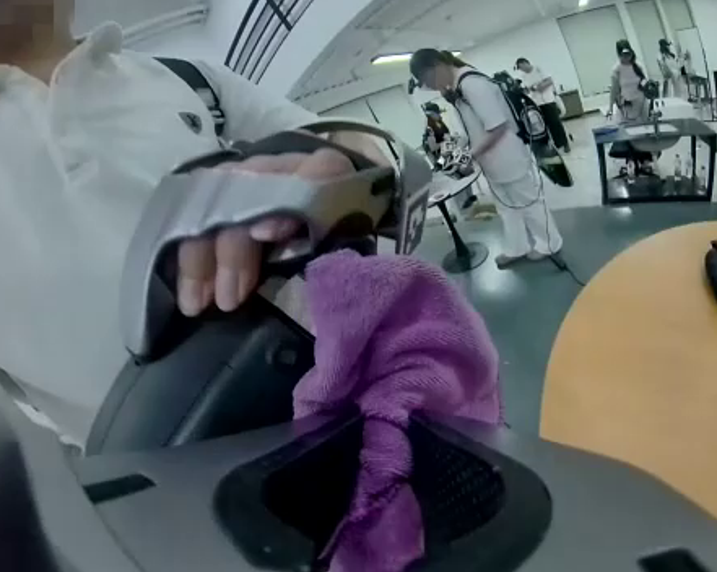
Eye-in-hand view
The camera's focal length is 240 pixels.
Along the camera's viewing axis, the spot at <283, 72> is 243.4 cm out.
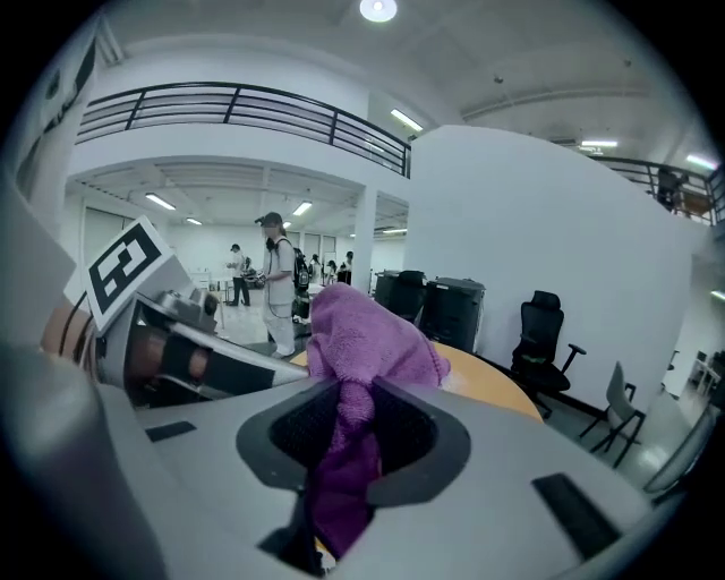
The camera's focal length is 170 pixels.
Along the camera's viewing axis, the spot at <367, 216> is 247.0 cm out.
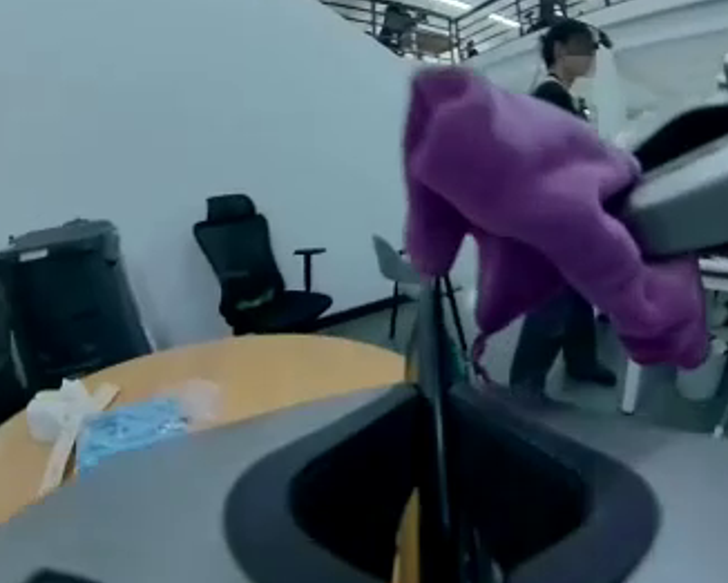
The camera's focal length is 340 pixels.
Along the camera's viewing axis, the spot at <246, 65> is 193.8 cm out.
